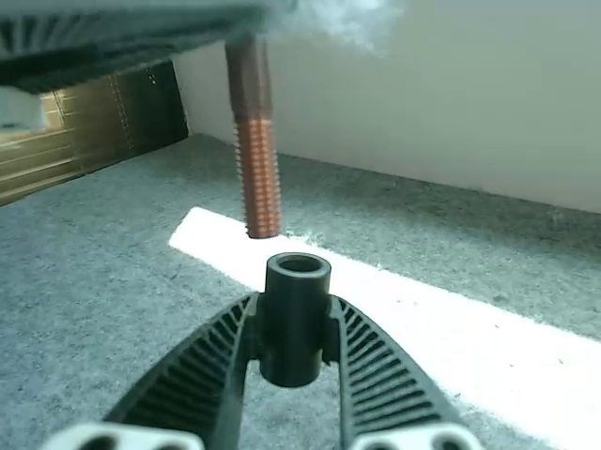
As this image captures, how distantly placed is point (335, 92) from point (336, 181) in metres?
0.114

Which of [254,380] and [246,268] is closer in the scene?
[254,380]

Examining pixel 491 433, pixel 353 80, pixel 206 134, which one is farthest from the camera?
pixel 206 134

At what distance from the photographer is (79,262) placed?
1.397 feet

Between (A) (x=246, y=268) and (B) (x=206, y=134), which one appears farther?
(B) (x=206, y=134)

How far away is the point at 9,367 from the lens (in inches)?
11.99

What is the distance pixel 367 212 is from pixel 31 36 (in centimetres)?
38.2

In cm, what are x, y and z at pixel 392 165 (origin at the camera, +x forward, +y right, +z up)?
(53.8, 10.3, 7.7)

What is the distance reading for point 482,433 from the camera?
23.0 cm

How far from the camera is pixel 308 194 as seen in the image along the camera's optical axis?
51.4 cm

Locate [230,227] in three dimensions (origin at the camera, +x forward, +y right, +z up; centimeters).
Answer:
(45.9, -8.8, -0.2)

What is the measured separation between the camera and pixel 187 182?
1.917 feet

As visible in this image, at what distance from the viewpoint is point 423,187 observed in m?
0.499

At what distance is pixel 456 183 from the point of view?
0.493m

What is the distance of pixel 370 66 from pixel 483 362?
0.356 meters

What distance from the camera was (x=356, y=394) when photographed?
8.7 cm

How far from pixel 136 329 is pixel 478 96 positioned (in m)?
0.388

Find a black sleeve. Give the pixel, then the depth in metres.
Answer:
[298,314], 0.114 metres
